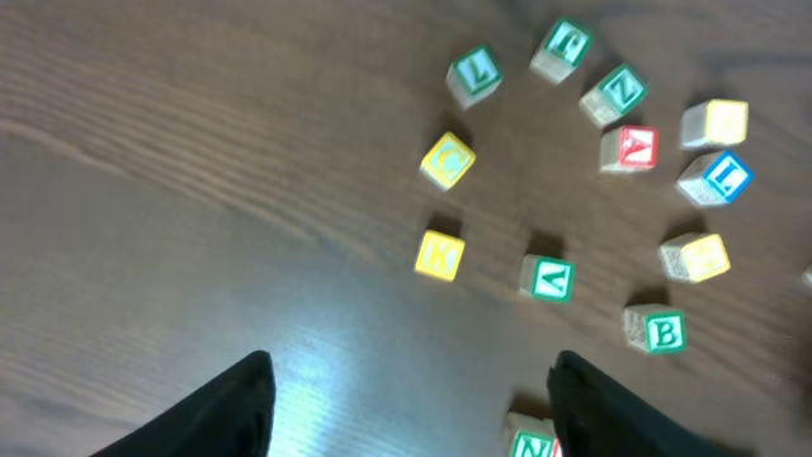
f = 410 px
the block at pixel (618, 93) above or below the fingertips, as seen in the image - Above
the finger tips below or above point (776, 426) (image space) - Above
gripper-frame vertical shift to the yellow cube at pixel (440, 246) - Down by 0.074 meters
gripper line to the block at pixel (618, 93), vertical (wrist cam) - Up by 0.028 meters
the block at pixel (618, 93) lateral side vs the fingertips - Right
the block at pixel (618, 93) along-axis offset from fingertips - 0.255 meters
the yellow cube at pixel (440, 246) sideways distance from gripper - Right by 0.023 meters
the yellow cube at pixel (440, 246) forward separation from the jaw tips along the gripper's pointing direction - 0.198 meters
